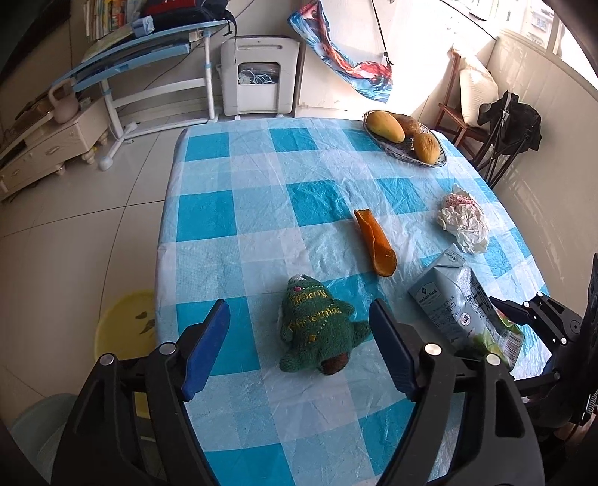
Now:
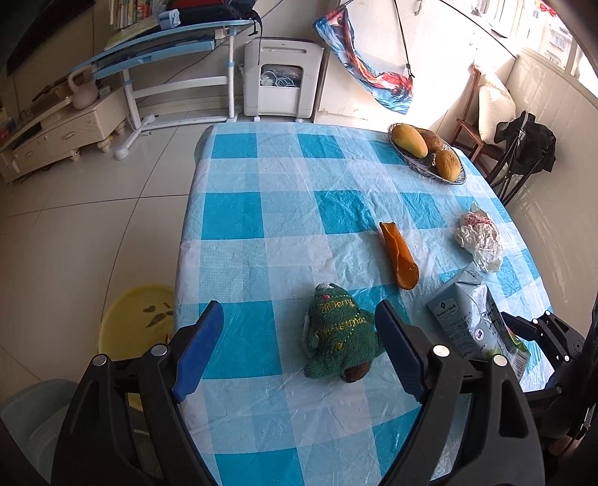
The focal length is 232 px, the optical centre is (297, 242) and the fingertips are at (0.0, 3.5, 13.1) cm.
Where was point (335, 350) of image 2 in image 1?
[308, 342]
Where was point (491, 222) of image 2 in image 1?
[474, 202]
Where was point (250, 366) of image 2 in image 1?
[228, 363]
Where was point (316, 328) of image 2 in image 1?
[289, 321]
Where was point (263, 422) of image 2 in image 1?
[245, 418]
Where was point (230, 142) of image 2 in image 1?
[202, 143]
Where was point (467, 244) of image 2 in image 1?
[449, 226]
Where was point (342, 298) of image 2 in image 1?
[314, 289]
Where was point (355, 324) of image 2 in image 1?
[328, 315]
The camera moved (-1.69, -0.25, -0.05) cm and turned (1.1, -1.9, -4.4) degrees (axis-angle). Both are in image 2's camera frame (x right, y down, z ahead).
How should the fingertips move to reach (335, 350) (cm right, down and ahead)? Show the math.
Match in image 1: (308, 342)
Lens distortion: too large to triangulate
Depth: about 13.0 cm
Right of the camera: about 2.3 cm
Down from the camera: about 6.6 cm
Offset = (right, down, depth) - fingertips = (2.3, 6.6, 13.0) - (0.0, 3.5, 13.1) = (2.3, 3.1, -0.1) cm
Is that point where the fingertips would close? no
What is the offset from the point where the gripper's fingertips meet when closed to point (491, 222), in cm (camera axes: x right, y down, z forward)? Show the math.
Match in image 1: (474, 202)
Lens distortion: too large to triangulate
Depth: about 21.3 cm
Right of the camera: about 24.3 cm
Down from the camera: about -2.5 cm
Offset = (right, down, depth) - fingertips = (24.3, -2.5, 21.3) - (0.0, 3.5, 13.1) = (24.3, -6.0, 8.2) cm
Is that point where the fingertips would close? no
